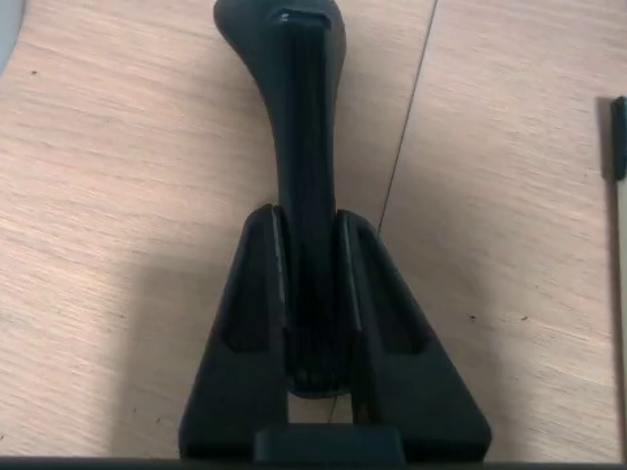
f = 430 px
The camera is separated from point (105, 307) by 13.7cm.
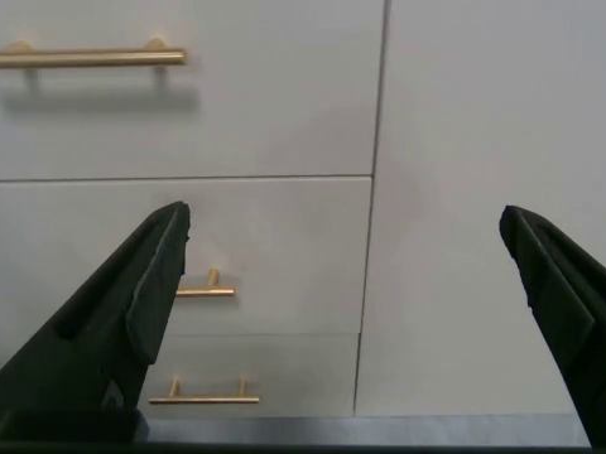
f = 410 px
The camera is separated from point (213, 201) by 36.0cm.
